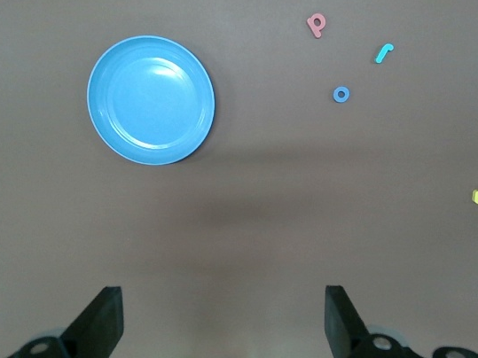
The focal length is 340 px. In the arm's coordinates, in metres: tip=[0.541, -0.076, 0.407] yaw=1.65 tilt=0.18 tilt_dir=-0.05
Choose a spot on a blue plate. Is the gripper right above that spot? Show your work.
Blue plate: at (151, 100)
Going straight down, the gripper lands at: (245, 134)
Error right in the picture ≈ -0.150 m
Error up in the picture ≈ 0.058 m
Picture right, in the arm's axes = (cos(yaw), sin(yaw)) = (cos(1.65), sin(1.65)) = (-0.079, 0.997)
Picture up, in the arm's axes = (-sin(yaw), cos(yaw)) = (-0.997, -0.079)
Move = error right * picture right + error up * picture up = -0.150 * (-0.079, 0.997) + 0.058 * (-0.997, -0.079) = (-0.046, -0.154) m
Goal = tip + move = (0.541, -0.076) + (-0.046, -0.154) = (0.495, -0.230) m
Length of the move = sqrt((-0.046)^2 + (-0.154)^2) = 0.161 m
Lined up (within 0.02 m)? 0.161 >= 0.02, so no
